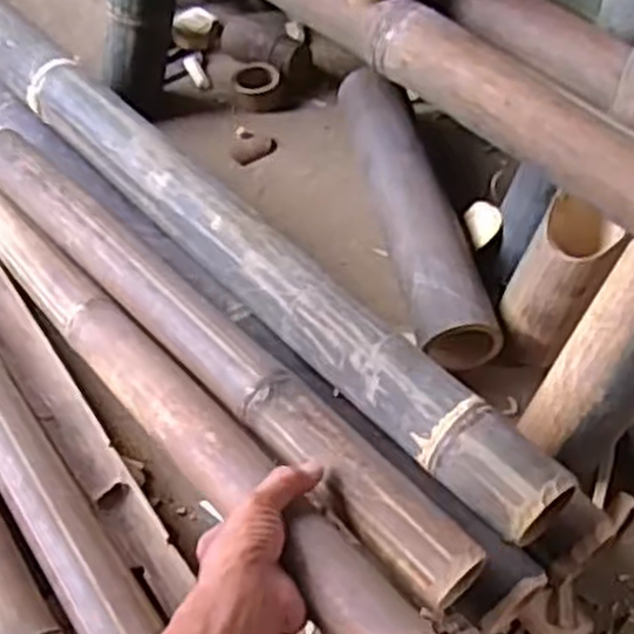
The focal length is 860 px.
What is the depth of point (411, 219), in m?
0.81
